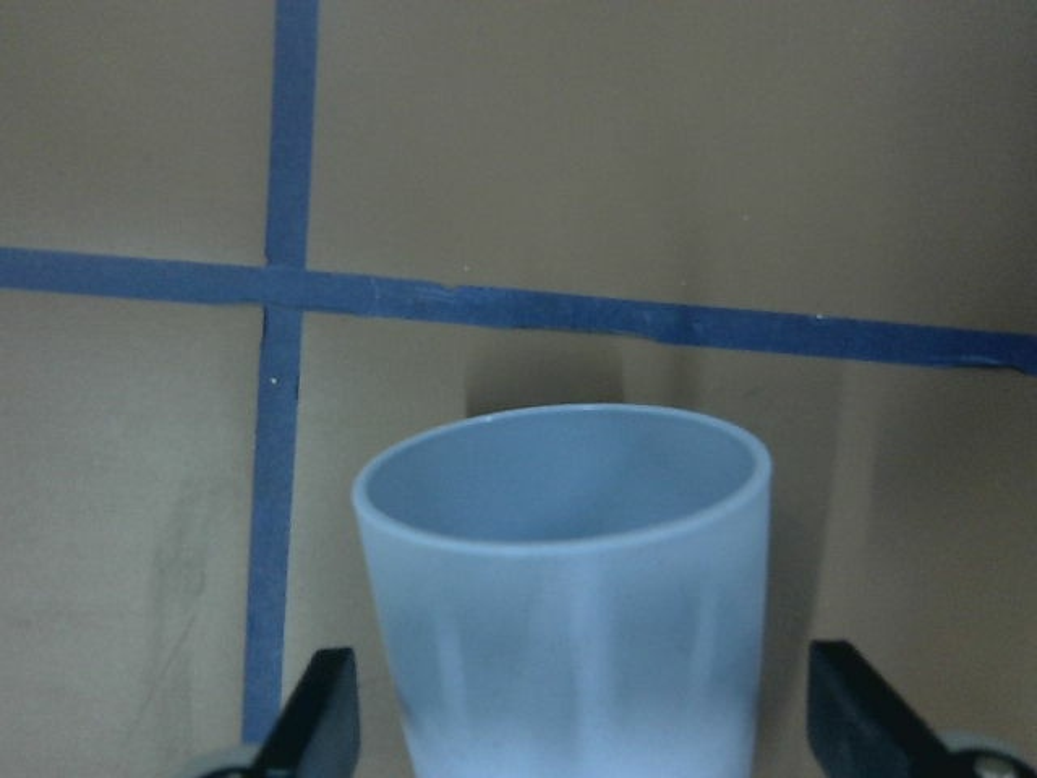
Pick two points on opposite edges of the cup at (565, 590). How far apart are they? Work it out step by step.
Real size ≈ 7.8 cm
Endpoints: (373, 590), (763, 590)
Size in pixels = 763 - 373 = 390 px
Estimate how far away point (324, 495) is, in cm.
19.2
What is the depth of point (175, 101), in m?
0.18
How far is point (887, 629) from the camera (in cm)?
19.5
